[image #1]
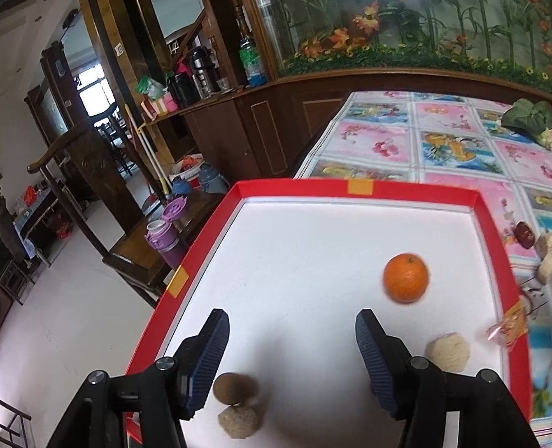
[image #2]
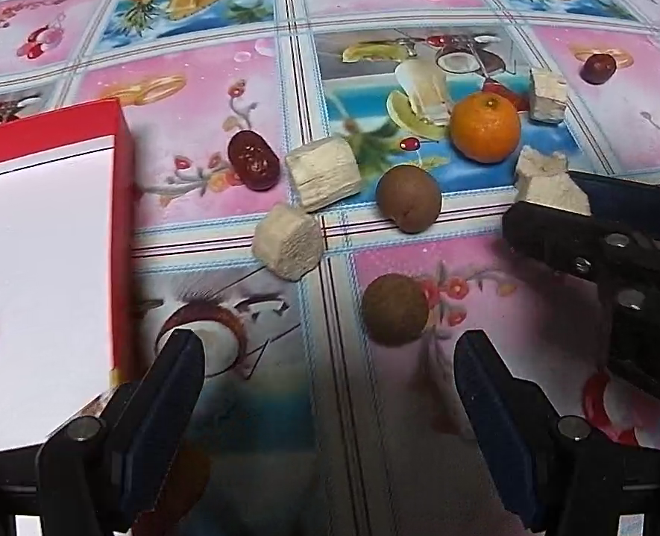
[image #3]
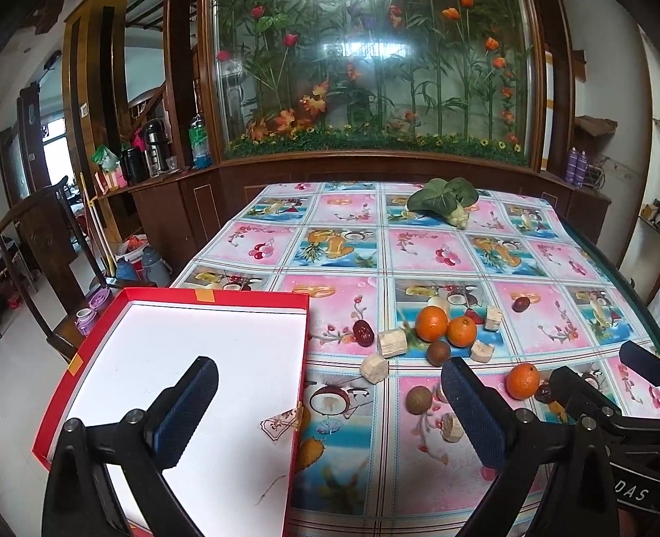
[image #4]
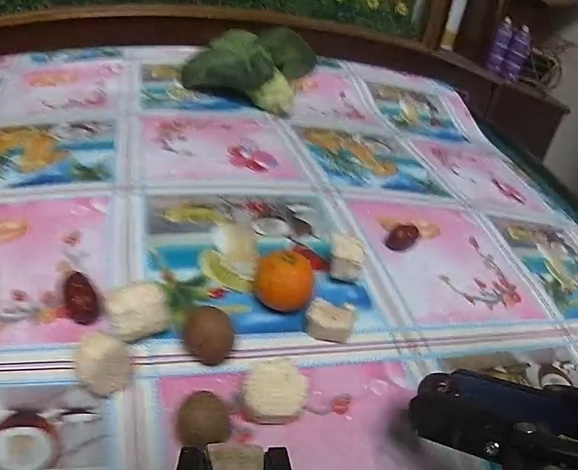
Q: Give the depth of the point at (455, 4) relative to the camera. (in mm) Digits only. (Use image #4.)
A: 1444
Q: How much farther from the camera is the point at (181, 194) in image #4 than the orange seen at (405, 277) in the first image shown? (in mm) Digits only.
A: 164
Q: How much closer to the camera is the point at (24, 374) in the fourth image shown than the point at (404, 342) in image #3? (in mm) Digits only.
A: 63
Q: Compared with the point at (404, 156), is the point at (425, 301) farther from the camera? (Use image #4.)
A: No
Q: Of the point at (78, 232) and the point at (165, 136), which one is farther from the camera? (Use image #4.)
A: point at (165, 136)
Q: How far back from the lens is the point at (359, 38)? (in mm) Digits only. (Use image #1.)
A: 978
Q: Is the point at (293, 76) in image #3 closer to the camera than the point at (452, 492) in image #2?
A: No
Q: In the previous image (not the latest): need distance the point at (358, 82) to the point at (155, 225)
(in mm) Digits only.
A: 1420
